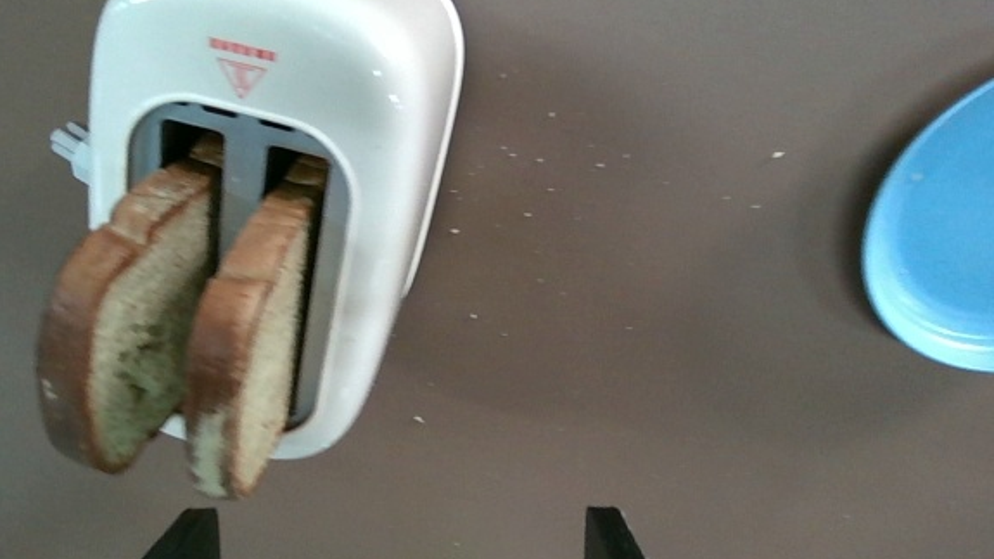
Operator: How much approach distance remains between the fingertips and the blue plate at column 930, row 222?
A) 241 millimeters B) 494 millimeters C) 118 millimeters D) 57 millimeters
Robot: A) 241 millimeters
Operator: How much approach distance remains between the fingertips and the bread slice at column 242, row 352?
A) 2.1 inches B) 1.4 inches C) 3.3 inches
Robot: A) 2.1 inches
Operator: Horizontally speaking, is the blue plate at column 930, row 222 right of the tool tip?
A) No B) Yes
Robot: B) Yes
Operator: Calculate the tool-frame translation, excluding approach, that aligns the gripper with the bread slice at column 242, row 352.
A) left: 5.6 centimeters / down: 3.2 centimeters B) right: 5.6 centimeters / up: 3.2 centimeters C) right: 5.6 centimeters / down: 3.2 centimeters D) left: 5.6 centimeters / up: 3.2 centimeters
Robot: D) left: 5.6 centimeters / up: 3.2 centimeters
